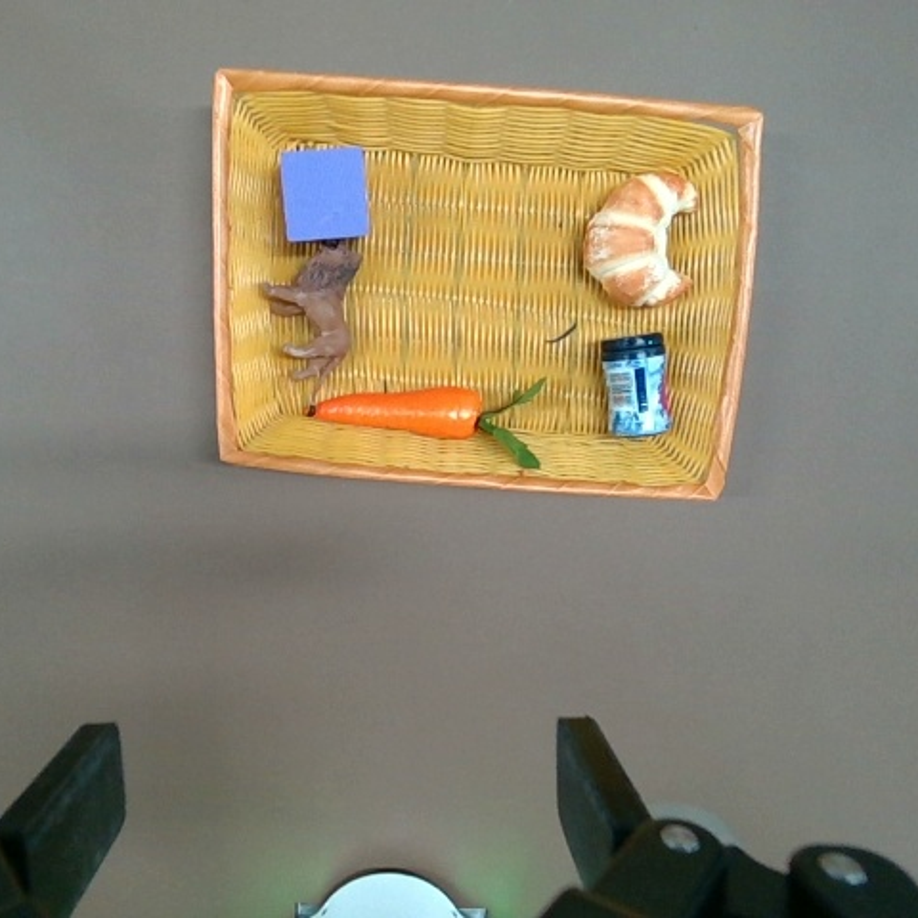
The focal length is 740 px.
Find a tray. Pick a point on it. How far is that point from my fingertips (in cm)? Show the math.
Where the fingertips would meet: at (342, 731), depth ≈ 16.4 cm
Tray: at (463, 249), depth ≈ 59.6 cm
Ahead = object depth - fingertip depth = 59.6 - 16.4 = 43.2 cm
Right of the fingertips ≈ 7.0 cm
Down from the fingertips ≈ -23.1 cm
Straight-line distance = √(ahead² + right² + down²) = √(43.2² + 7.0² + (-23.1)²) = 49.5 cm
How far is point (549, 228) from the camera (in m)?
0.592
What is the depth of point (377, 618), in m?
0.652
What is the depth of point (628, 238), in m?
0.550
